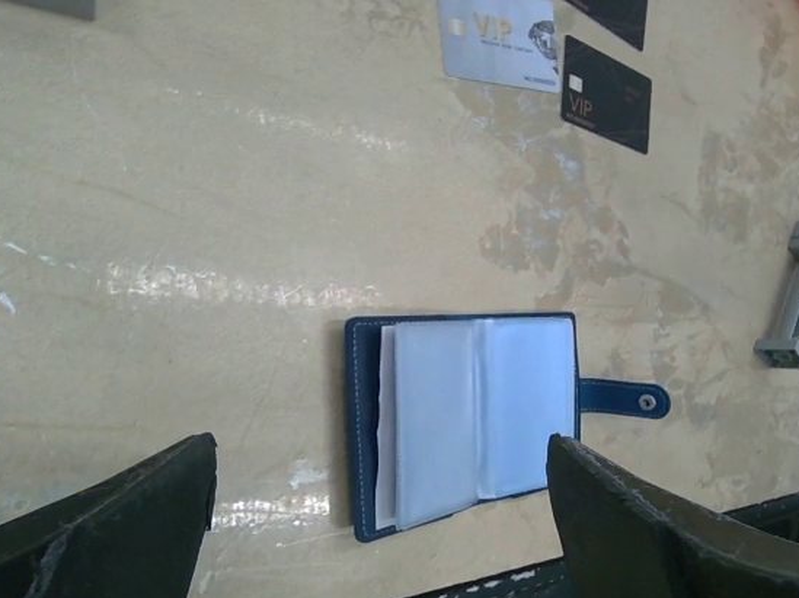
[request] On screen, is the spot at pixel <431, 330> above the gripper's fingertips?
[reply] yes
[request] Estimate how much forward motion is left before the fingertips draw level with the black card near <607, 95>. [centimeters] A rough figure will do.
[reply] 28 cm
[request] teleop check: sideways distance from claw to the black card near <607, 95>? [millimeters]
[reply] right by 137 mm
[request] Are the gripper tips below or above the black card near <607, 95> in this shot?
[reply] below
